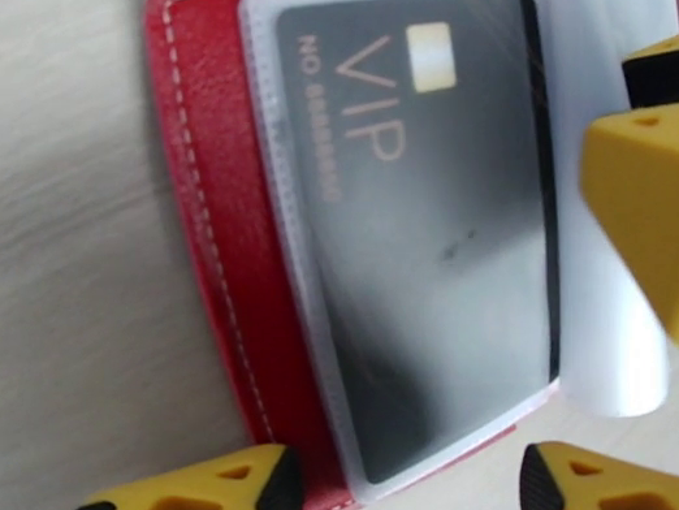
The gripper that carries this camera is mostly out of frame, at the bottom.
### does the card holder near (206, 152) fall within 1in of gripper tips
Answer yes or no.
no

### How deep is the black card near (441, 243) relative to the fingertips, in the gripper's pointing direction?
approximately 1.1in

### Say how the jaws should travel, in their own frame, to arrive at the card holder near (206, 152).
left 1.1in; up 2.3in; forward 0.5in

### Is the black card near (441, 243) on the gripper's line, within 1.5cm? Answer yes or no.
no

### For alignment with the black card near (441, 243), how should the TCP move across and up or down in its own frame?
right 0.3in; up 1.3in

